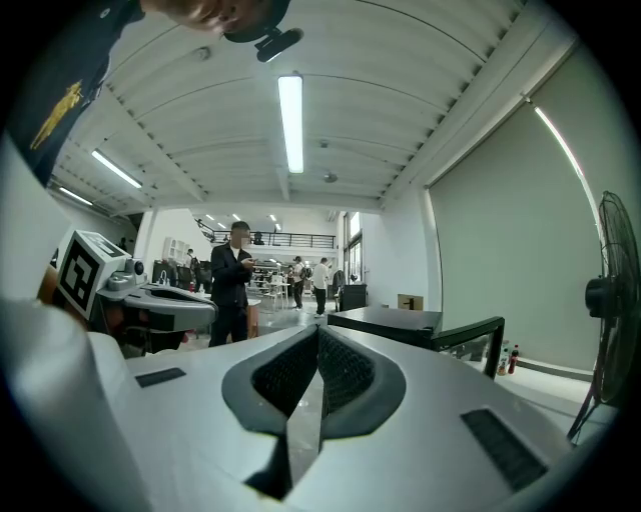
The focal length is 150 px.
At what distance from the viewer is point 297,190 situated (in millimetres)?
2800

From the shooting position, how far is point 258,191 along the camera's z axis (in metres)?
2.765

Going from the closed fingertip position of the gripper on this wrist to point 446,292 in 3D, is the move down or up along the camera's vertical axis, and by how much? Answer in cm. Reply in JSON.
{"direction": "down", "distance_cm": 43.1}

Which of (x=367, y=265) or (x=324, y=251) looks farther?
(x=324, y=251)

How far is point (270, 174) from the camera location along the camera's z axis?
91.14 inches

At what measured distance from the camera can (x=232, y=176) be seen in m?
2.296

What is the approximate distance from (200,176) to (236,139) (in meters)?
1.253

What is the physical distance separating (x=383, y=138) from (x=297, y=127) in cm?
108.5

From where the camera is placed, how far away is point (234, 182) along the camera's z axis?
97.07 inches

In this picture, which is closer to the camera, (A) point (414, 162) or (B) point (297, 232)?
(A) point (414, 162)

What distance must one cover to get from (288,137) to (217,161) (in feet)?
4.787

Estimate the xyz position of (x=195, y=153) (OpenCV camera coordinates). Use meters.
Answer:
(-1.866, -1.504, 1.651)

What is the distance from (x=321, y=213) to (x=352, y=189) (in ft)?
7.581

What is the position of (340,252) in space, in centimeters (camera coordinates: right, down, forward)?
(65.0, -1.0, 474.3)

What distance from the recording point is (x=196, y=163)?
185.8 centimetres

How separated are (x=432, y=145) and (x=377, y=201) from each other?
157.9 centimetres

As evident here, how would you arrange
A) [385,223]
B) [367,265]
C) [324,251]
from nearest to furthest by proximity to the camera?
1. [385,223]
2. [367,265]
3. [324,251]

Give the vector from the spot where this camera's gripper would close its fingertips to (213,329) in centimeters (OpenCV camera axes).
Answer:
(-92.3, 62.5, 98.3)

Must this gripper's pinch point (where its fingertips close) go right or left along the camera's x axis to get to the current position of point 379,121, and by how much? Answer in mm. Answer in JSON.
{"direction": "right", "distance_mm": 675}

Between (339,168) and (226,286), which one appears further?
(339,168)

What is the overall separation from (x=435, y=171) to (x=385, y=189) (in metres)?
1.116

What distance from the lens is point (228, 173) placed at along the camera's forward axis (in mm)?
2204

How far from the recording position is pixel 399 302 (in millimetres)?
2115

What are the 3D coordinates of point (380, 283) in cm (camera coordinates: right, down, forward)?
(119.6, 60.8, 283.3)

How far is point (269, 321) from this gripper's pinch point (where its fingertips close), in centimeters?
315.3

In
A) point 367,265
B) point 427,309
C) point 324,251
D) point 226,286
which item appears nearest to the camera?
point 226,286

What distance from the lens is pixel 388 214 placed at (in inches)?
103.89
